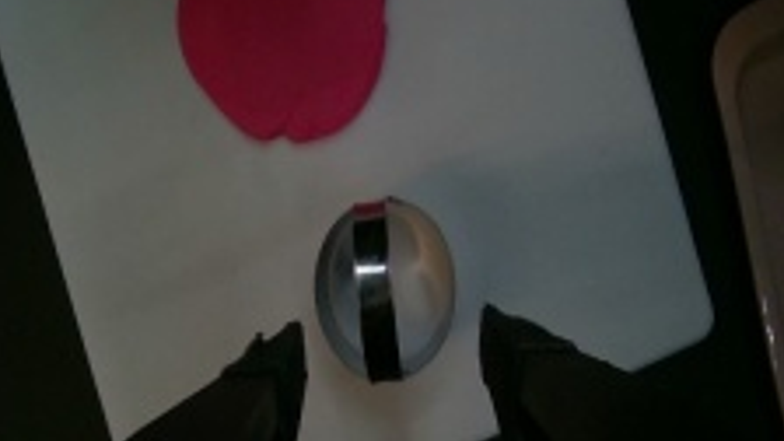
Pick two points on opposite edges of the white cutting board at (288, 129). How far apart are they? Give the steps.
Real size ~ 26.7 cm
Edge pixels: (47, 200), (631, 29)
Size in the image = sqrt((631 - 47)**2 + (200 - 29)**2) = 609 px
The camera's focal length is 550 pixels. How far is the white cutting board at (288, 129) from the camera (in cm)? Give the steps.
Distance from the camera = focal length * real size / size in the image = 550 * 26.7 / 609 = 24.1 cm
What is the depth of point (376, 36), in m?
0.237
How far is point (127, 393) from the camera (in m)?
0.254
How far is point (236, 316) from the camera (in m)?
0.249
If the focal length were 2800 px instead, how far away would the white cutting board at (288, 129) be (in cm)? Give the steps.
Distance from the camera = focal length * real size / size in the image = 2800 * 26.7 / 609 = 122.8 cm
